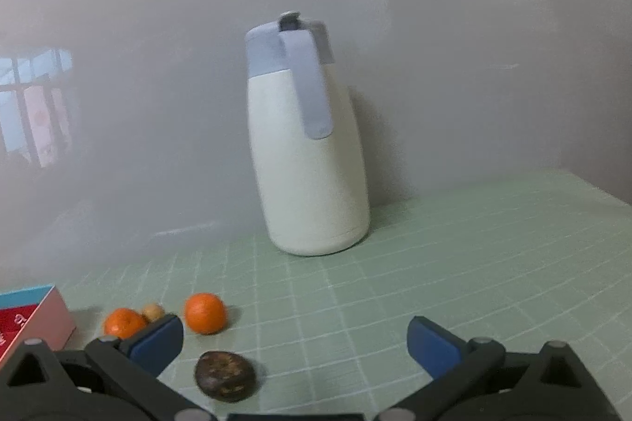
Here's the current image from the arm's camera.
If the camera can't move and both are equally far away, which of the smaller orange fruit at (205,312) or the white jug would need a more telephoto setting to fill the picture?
The smaller orange fruit
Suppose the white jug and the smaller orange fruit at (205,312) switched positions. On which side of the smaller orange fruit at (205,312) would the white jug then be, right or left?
Left
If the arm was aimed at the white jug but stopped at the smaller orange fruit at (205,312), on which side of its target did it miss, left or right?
Left
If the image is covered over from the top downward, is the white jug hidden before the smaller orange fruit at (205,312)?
Yes
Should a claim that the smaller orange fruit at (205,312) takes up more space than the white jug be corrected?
Yes
